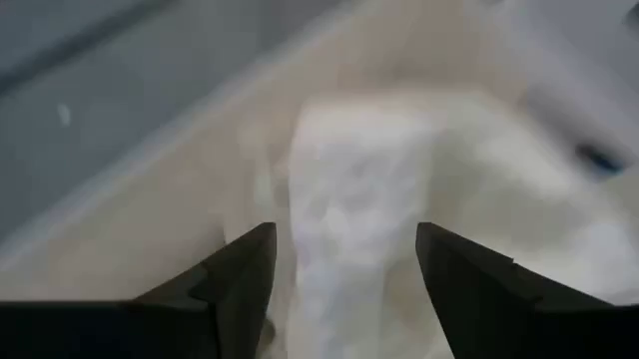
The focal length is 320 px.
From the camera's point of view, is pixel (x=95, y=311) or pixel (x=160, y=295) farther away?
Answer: pixel (x=160, y=295)
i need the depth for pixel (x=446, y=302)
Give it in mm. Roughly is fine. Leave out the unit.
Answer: 86
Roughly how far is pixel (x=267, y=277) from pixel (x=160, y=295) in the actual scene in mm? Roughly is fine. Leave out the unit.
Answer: 35
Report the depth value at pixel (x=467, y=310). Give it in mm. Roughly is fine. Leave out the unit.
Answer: 77
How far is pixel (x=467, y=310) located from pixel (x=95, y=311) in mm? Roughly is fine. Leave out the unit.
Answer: 75
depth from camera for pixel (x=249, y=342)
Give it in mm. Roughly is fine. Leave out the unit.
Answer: 78
